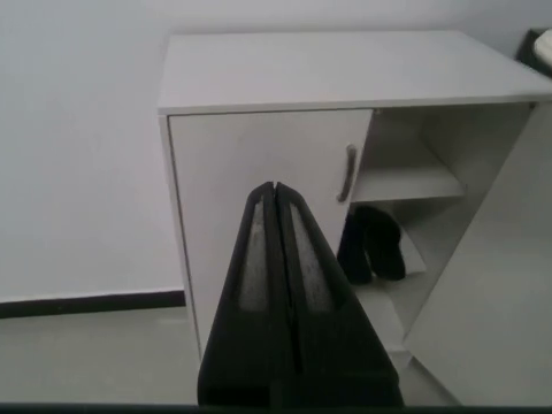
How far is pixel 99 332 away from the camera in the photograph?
0.951 m

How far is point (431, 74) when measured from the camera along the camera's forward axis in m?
0.501

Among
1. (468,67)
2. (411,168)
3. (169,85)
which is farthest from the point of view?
(411,168)

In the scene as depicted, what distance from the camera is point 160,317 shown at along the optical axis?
3.268ft

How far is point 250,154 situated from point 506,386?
0.608 m

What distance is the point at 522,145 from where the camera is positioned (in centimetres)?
53.5

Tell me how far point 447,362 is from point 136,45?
81.9 cm

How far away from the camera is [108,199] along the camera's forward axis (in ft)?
2.504

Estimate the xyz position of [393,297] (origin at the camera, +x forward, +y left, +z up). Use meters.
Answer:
(0.932, -0.281, -0.217)

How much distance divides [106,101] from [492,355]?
2.619ft

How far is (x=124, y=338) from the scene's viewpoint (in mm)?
947

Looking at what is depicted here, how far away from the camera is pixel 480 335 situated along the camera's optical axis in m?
0.686

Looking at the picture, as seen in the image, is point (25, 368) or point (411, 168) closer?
point (411, 168)

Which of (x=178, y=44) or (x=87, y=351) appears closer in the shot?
(x=178, y=44)

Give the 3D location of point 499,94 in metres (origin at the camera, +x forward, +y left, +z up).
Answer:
(0.459, -0.257, 0.129)

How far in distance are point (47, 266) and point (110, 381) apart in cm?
31.7

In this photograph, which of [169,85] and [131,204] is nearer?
[169,85]

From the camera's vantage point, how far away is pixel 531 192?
0.543 m

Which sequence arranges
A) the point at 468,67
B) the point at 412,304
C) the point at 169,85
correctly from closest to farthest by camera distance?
the point at 169,85 → the point at 468,67 → the point at 412,304

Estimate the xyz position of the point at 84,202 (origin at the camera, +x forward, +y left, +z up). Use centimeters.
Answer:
(76.0, 40.1, 0.8)

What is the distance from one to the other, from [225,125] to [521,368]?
61.2 cm

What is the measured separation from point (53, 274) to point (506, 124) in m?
0.968

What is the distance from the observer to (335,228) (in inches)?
22.10
